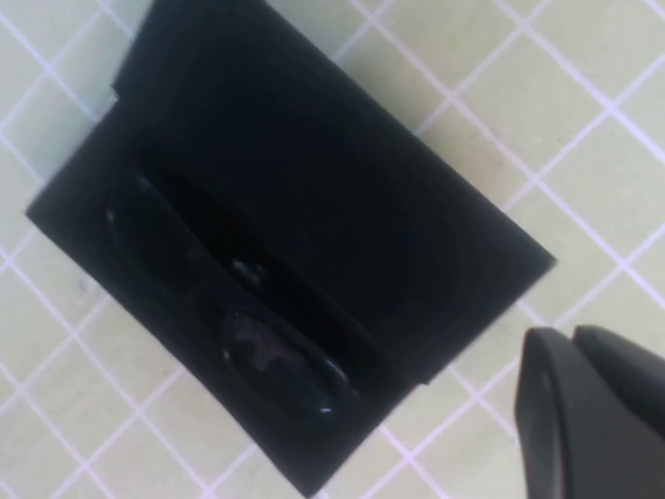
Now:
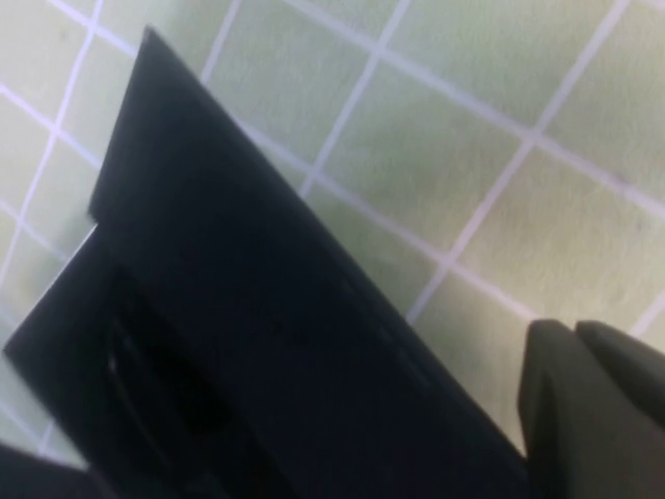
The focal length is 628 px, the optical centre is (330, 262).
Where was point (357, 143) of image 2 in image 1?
hidden
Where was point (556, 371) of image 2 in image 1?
on the gripper
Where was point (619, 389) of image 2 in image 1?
on the gripper
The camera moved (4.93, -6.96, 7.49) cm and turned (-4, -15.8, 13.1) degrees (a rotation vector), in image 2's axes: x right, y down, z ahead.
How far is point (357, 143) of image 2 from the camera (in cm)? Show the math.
Same point in image 1: hidden, so can't triangulate
Depth ≈ 18.5 cm
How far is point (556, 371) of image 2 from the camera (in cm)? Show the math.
Same point in image 1: it moves with the camera, so can't triangulate
Depth ≈ 8.7 cm
